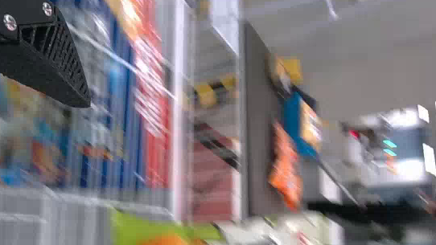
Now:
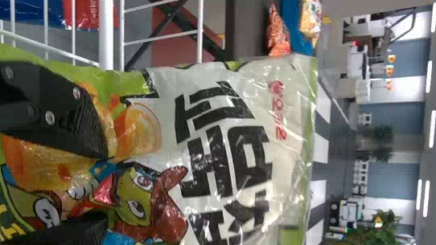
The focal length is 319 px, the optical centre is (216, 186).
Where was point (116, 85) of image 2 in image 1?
[195, 238]
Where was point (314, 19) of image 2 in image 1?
[313, 128]
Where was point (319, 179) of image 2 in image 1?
out of view
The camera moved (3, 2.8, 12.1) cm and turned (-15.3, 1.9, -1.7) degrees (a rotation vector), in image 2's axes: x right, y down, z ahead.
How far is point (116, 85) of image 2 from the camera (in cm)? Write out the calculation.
Match in image 1: (195, 238)
Lens distortion: small
Without the rotation = (195, 238) rotated by (15.3, -1.9, 1.7) degrees = (184, 151)
Shift in x = 184 - 116 = 68 px
Pixels from centre = 184 - 216 = -32 px
Depth = (focal length · move right - pixels from centre · move ahead) / shift = (319 · 3 - (-32) · 12.1) / 68 = (957 - (-387.2)) / 68 = 1344.2 / 68 = 19.8 cm
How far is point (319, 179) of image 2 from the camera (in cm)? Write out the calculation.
Match in image 1: out of view, so can't triangulate
Depth by eye ≈ 606.2 cm
